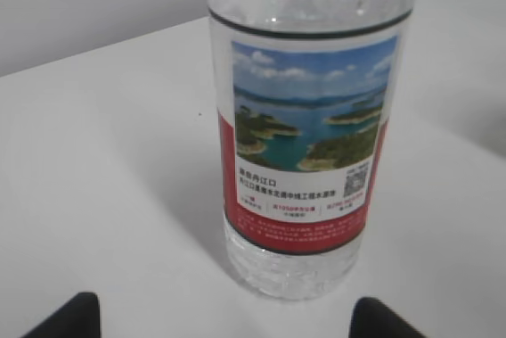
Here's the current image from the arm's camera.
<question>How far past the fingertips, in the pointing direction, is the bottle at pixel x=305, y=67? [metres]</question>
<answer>0.026 m</answer>
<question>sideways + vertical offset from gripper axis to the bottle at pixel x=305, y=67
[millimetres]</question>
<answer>right 21 mm / up 63 mm</answer>
